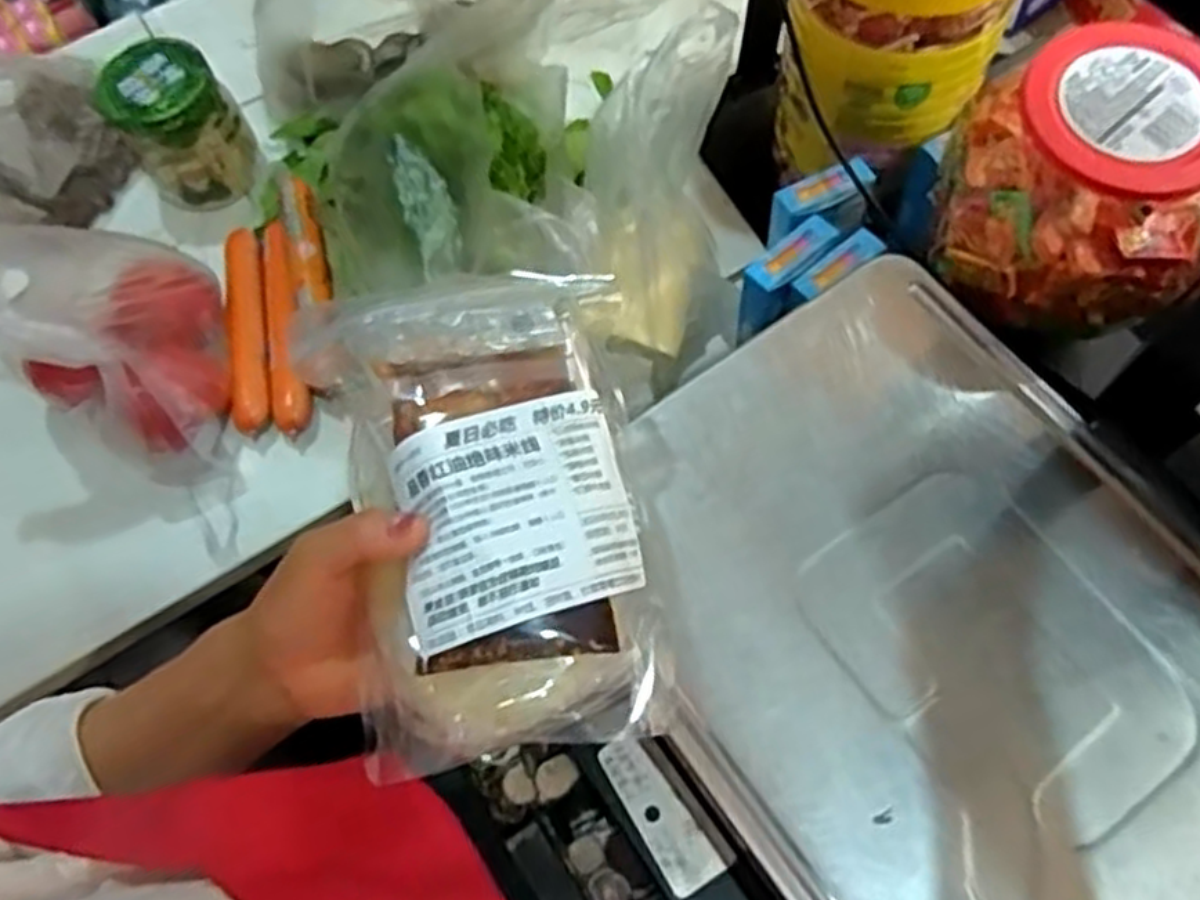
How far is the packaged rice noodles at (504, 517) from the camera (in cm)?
36.5
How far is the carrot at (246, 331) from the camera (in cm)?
73.2
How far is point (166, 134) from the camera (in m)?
0.735
